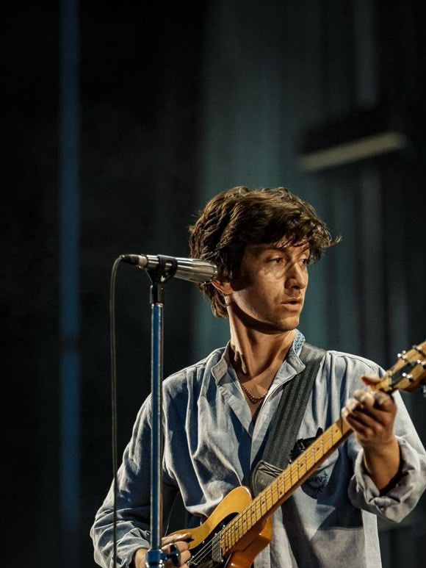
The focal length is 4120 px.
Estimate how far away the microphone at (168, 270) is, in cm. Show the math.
Opposite edges: (119, 261), (217, 272)
True size across the view ≈ 14.9 cm
Size in the image = √((217 − 119)² + (272 − 261)²) = 99 px
Depth = focal length × true size ÷ size in the image = 4120 × 14.9 ÷ 99 = 620.1 cm
